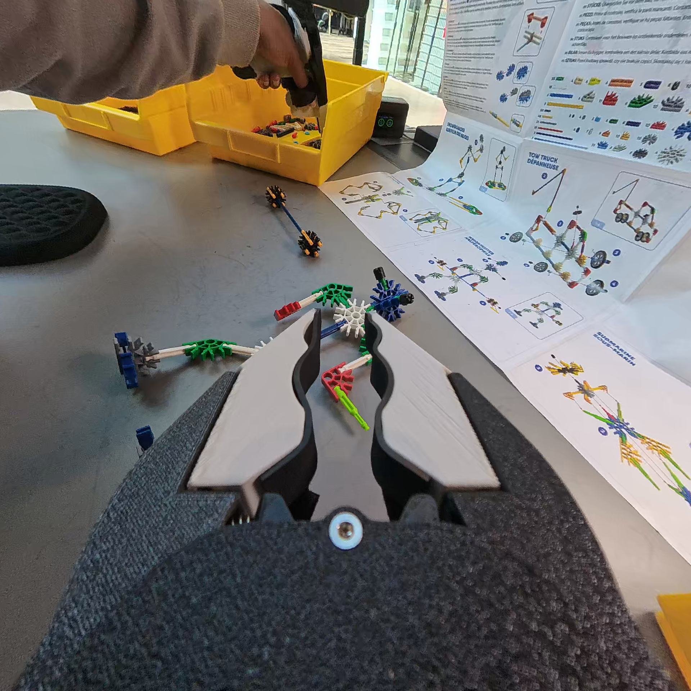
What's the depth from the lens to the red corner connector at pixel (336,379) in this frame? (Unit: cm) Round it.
The depth is 22 cm.

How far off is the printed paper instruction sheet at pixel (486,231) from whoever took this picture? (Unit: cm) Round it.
Approximately 39 cm.

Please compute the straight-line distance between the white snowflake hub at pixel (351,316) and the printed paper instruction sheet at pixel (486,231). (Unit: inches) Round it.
Roughly 11 in in a straight line.

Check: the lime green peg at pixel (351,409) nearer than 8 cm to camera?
No

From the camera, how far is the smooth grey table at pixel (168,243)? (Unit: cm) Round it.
I'd say 31 cm.

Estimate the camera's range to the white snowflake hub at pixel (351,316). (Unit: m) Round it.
The depth is 0.25 m.

